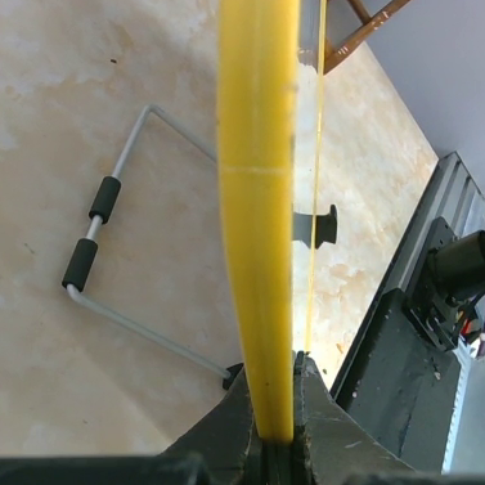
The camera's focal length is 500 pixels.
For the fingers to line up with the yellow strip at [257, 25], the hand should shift 0.3 cm to the left.
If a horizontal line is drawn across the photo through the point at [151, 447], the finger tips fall above it.
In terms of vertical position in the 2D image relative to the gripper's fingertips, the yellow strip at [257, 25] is further up.
